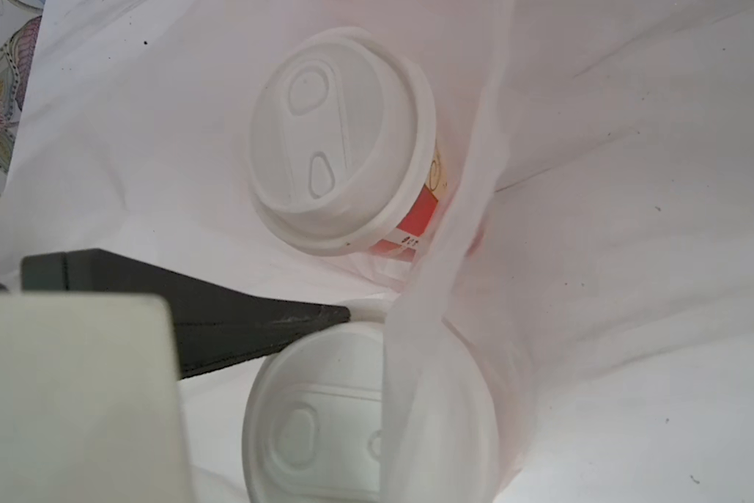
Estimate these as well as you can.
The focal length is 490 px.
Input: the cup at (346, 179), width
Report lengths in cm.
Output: 7.6 centimeters
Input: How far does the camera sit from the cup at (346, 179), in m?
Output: 0.180 meters
